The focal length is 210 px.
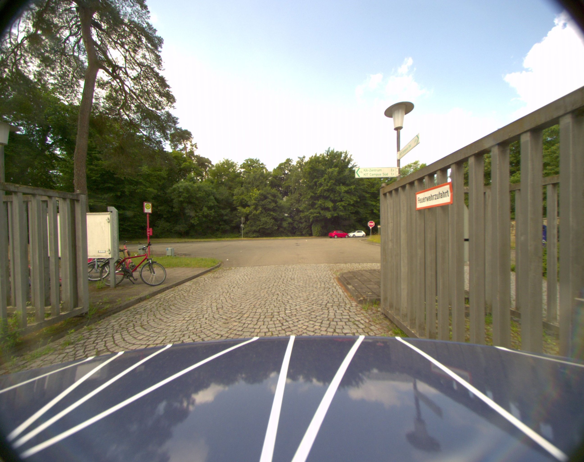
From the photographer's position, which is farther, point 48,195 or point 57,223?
point 48,195

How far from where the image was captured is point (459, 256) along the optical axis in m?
1.81

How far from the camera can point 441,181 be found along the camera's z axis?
1.96 metres

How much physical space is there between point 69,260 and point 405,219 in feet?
18.1

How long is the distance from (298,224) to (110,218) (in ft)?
139

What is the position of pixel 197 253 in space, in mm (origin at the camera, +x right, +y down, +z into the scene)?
(-8188, 1754, 17610)

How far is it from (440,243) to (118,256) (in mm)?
7500

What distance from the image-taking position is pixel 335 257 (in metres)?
12.2

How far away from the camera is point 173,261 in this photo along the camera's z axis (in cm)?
1144

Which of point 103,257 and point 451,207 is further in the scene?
point 103,257

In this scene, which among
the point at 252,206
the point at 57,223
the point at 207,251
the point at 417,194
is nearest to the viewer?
the point at 417,194

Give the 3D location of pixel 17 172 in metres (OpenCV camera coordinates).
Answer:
(-30.52, -6.66, 22.68)

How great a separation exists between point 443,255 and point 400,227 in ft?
2.68

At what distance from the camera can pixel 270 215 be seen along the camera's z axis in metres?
45.0

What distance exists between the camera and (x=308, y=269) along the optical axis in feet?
30.1

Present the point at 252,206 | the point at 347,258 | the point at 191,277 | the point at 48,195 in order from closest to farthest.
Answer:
1. the point at 191,277
2. the point at 347,258
3. the point at 48,195
4. the point at 252,206

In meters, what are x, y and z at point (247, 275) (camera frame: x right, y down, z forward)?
(-1.81, 1.68, 8.15)

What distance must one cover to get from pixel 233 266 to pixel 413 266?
9127 millimetres

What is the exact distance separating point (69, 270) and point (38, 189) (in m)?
35.1

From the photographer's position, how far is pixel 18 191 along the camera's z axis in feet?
77.1

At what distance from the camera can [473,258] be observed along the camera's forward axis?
1.64 meters

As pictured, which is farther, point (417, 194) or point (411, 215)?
point (411, 215)

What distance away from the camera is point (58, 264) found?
140 inches
